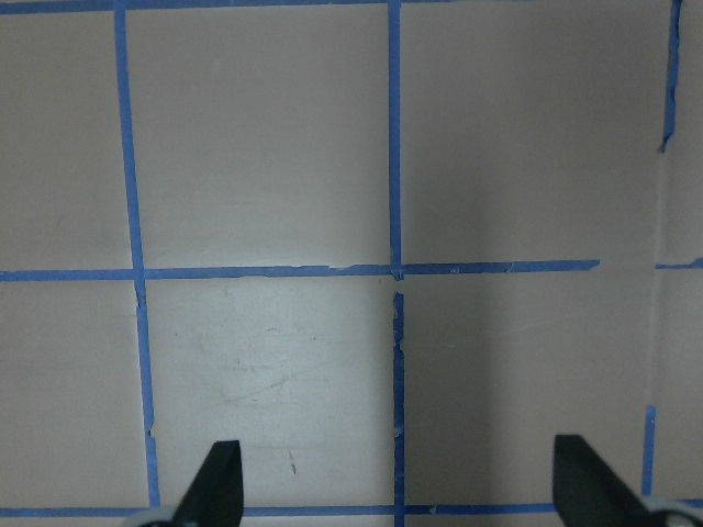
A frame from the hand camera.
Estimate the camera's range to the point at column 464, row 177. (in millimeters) 460 mm
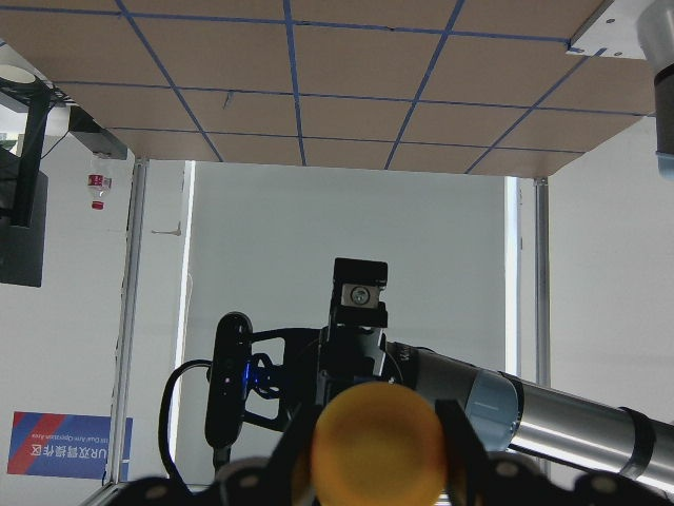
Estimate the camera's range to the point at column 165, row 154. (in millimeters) 1373 mm
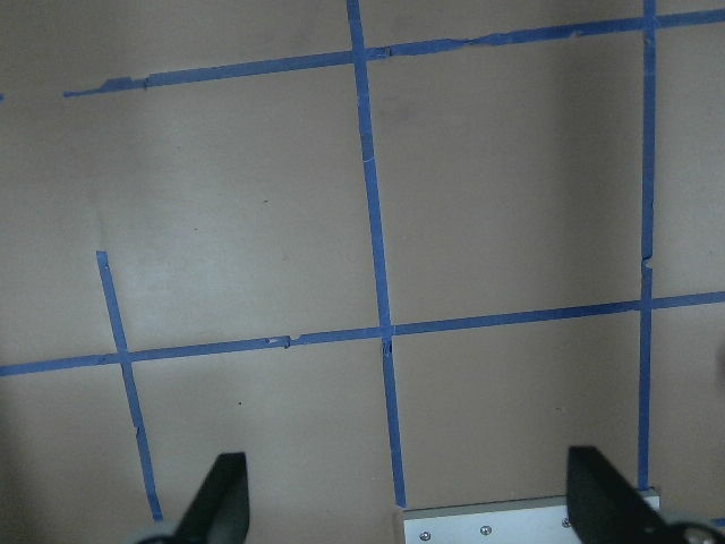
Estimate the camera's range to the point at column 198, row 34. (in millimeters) 431 mm
